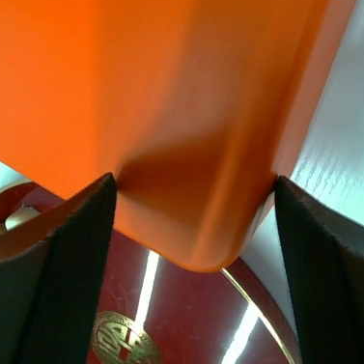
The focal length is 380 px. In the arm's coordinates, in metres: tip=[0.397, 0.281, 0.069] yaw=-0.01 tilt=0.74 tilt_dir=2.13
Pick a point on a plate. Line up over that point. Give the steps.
Plate: at (182, 315)
Spot straight below the gripper: (195, 185)
Error right in the image: about -0.039 m
Error up in the image: about -0.118 m
Image right, in the arm's axes = (cos(yaw), sin(yaw)) = (cos(-0.01), sin(-0.01)) = (1.000, -0.010)
Image up, in the arm's axes = (-sin(yaw), cos(yaw)) = (0.010, 1.000)
Move = error right * image right + error up * image up = -0.039 * (1.000, -0.010) + (-0.118) * (0.010, 1.000) = (-0.040, -0.118) m
Target = tip + move = (0.397, 0.281) + (-0.040, -0.118) = (0.357, 0.163) m
Distance to move = sqrt((-0.040)^2 + (-0.118)^2) = 0.125 m
Lined up to begin with (within 0.02 m)? 0.125 >= 0.02, so no
